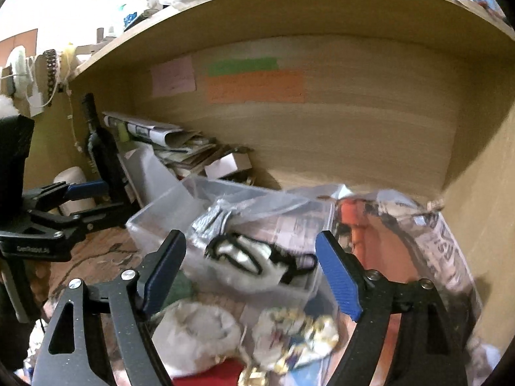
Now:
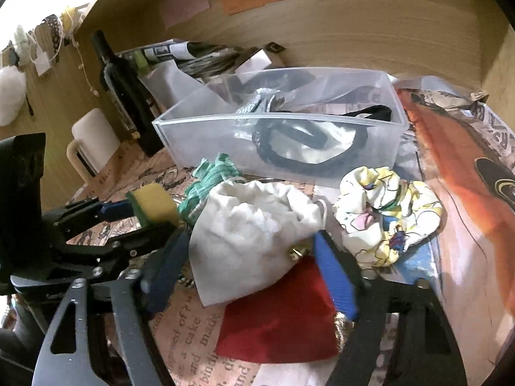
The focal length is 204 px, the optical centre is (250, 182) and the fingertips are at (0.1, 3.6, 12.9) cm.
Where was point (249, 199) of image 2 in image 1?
[192, 316]
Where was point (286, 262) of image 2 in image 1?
[211, 363]
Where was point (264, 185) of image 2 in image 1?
[204, 306]
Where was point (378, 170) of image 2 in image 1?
[290, 311]
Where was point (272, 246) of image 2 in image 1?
[201, 357]
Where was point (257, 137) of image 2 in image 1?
[207, 258]
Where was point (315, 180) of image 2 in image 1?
[246, 300]
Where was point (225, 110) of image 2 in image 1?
[189, 209]
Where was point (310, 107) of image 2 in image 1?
[263, 219]
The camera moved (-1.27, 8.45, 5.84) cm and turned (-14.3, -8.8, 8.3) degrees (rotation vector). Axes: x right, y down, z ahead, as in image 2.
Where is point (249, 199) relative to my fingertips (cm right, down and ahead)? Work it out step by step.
Same point in image 1: (192, 316)
Lens distortion: too large to triangulate
Depth by eye ≈ 14.3 cm
Right of the camera = (x − centre x) × depth ÷ focal length = (249 − 250) × 14.3 ÷ 204 = -0.1 cm
Down from the camera = (y − centre y) × depth ÷ focal length = (199 − 182) × 14.3 ÷ 204 = 1.2 cm
Offset = (right, down, depth) − fingertips = (-0.1, 1.2, 14.3) − (0.1, 3.6, 12.9) = (-0.2, -2.4, 1.4) cm
Between the fingers? no
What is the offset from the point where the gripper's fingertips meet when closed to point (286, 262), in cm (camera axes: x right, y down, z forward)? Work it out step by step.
Same point in image 1: (211, 363)
Lens distortion: too large to triangulate
Depth by eye ≈ 11.6 cm
Right of the camera ≈ 2.2 cm
Down from the camera ≈ 4.9 cm
Offset = (right, down, depth) − fingertips = (2.2, 4.9, 11.6) − (0.1, 3.6, 12.9) = (2.1, 1.3, -1.3) cm
Between the fingers? maybe
